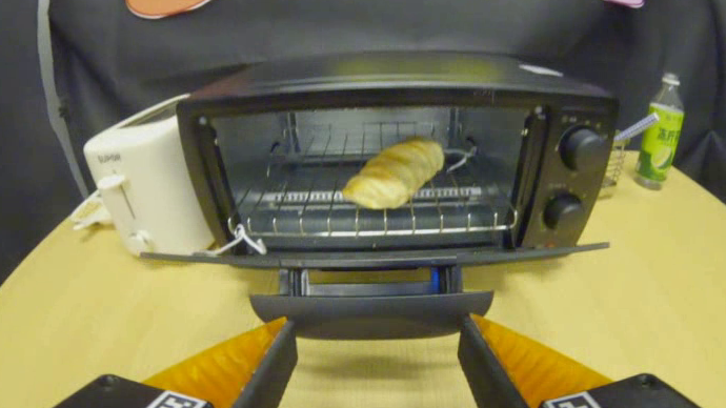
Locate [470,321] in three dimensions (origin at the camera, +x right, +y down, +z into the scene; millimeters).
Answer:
(49, 62, 143)

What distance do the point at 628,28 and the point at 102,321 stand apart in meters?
1.08

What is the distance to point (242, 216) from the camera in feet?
0.98

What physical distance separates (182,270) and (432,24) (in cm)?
60.1

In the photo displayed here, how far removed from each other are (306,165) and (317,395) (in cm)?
31.8

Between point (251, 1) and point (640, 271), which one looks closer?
point (640, 271)

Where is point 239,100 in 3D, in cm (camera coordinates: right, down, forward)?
(-8.5, -8.1, 21.5)

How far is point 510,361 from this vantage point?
102 millimetres

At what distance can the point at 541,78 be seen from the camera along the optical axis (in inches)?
9.15

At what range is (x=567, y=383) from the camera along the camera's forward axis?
80 mm

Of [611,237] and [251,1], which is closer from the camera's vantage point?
[611,237]

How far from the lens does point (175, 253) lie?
0.33 metres

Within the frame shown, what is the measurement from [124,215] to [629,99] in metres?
0.96

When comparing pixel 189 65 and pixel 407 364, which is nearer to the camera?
pixel 407 364

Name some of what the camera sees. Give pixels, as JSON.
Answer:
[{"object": "toaster oven", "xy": [394, 157]}, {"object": "rack", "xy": [372, 215]}]

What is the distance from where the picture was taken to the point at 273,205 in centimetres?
34.7

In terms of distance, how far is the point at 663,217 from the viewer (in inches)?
13.14

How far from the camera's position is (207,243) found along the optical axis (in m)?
0.34
